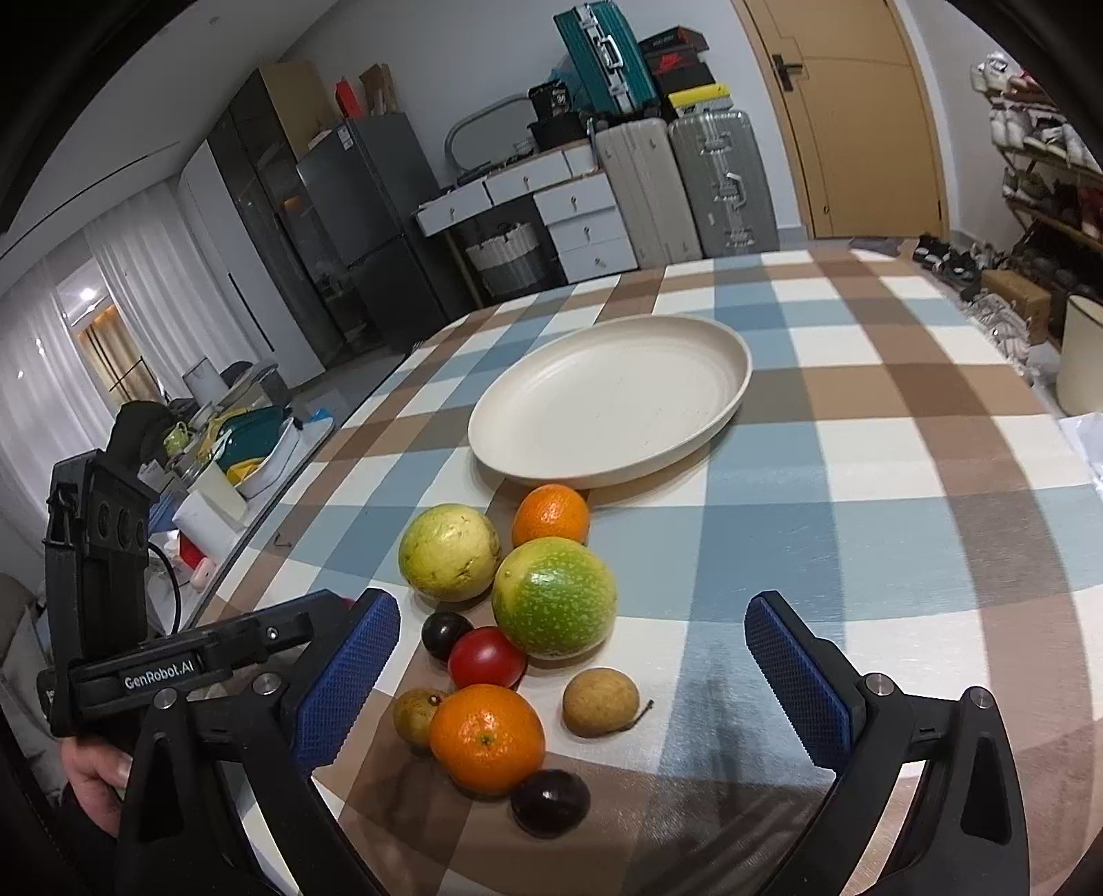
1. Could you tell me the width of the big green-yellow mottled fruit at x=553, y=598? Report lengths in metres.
The big green-yellow mottled fruit at x=553, y=598: about 0.044 metres.
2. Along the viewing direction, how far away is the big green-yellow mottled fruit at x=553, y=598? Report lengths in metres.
About 0.138 metres from the camera.
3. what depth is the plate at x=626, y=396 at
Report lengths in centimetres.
The depth is 29.4 centimetres.
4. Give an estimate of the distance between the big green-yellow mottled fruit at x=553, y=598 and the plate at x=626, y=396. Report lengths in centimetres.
About 18.9 centimetres.
